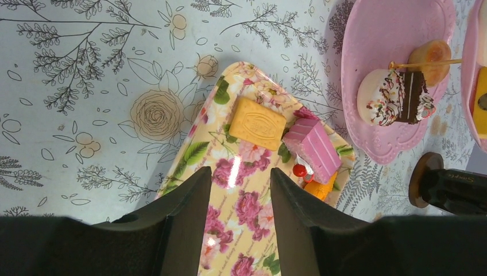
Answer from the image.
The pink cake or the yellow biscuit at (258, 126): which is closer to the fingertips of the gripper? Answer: The yellow biscuit.
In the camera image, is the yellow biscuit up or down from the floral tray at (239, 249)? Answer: Up.
